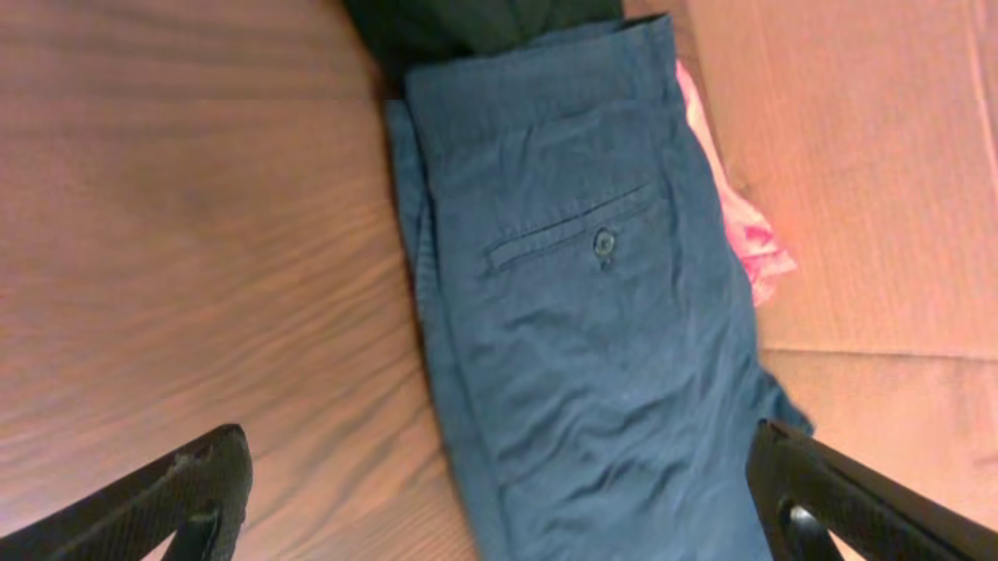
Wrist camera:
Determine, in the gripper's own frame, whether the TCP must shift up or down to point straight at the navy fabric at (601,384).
Down.
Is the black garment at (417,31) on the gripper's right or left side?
Left.
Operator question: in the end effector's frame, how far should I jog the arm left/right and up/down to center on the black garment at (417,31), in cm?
4.0cm left / 7.9cm up.
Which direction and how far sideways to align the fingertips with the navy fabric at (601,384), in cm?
6.1cm right.
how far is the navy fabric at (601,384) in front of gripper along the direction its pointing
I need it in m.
0.170m.
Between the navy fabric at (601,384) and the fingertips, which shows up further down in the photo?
The fingertips.
